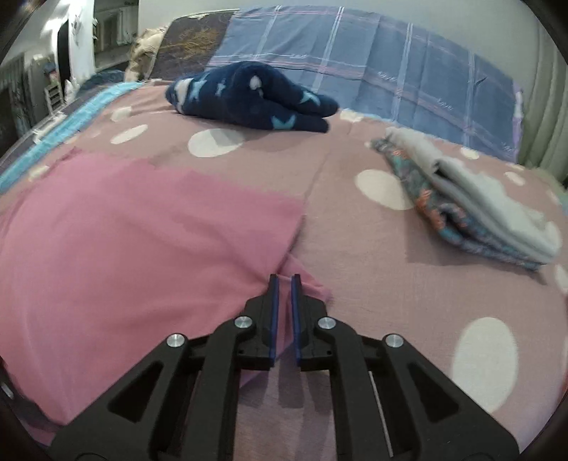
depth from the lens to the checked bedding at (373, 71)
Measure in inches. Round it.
That's 24 in.
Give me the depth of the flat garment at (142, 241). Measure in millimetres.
It's roughly 135 mm from the lens.
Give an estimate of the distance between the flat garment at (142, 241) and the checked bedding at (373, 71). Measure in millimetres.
Just about 868 mm.
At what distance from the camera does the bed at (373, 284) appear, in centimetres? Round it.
12 cm.
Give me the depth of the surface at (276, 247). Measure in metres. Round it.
The surface at (276, 247) sits about 0.13 m away.
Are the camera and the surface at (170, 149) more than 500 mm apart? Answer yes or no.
No
